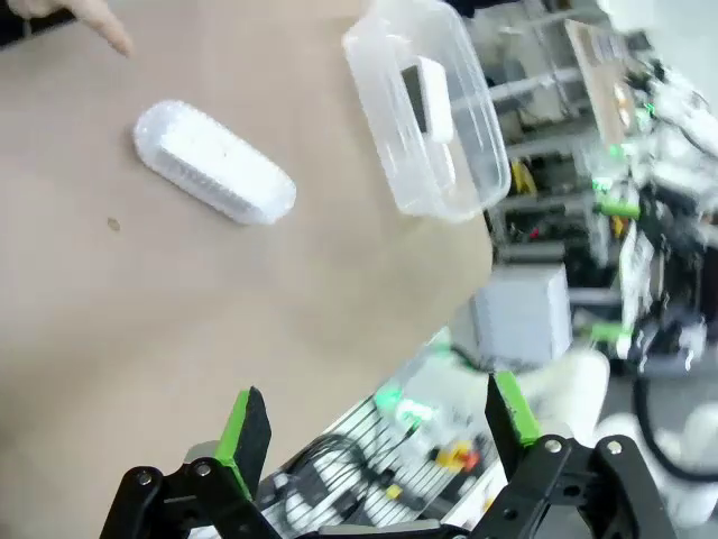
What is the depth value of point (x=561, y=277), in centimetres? roughly 195.6 cm
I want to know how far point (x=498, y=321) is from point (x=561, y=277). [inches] roughly 16.5 in
